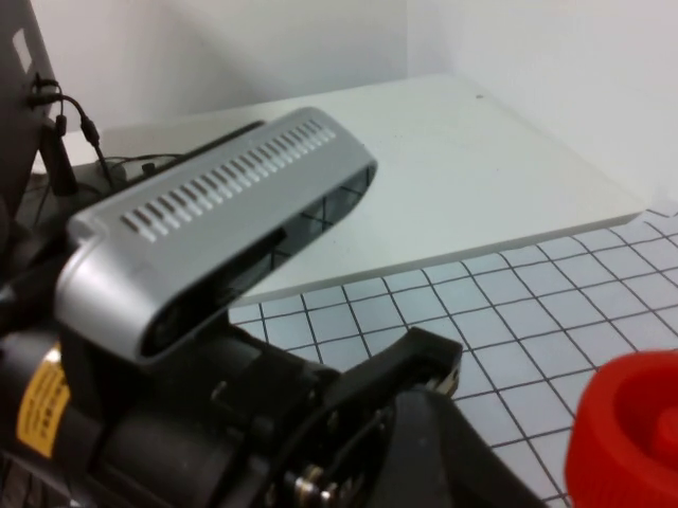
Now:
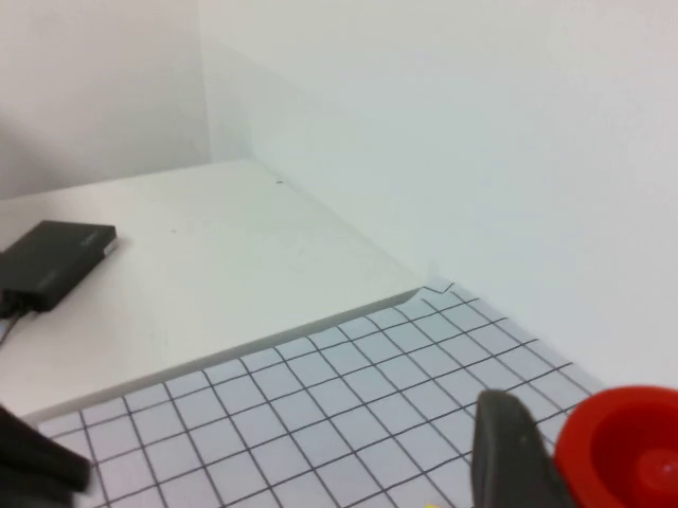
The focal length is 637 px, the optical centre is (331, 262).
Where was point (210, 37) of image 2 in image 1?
out of view
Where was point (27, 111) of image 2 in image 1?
[232, 22]
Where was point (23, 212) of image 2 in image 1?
[224, 121]
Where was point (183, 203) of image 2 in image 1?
[375, 117]
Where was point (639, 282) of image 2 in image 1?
out of view
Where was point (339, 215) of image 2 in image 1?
[547, 131]
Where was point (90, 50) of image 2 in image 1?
out of view
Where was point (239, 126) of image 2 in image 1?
[441, 37]
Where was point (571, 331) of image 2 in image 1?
out of view
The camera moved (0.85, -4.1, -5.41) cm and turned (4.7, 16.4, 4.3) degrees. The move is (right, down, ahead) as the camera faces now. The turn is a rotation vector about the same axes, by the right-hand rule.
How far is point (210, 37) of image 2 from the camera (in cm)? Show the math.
Same point in image 1: out of view, so can't triangulate
Estimated depth ≈ 115.5 cm
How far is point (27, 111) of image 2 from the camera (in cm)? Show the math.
Same point in image 1: (232, 22)
Lens distortion: small
Corrected for the turn = (232, 22) rotated by (-4.7, -16.4, -4.3) degrees = (19, 76)
Shift in y = 76 - 111 = -35 px
Pixels from centre = 76 - 262 = -186 px
Depth = (focal length · move down - pixels from centre · move ahead) / shift = (637 · (-4.1) - (-186) · (-5.41)) / (-35) = (-2611.7 - 1006.26) / (-35) = -3617.96 / (-35) = 103.4 cm
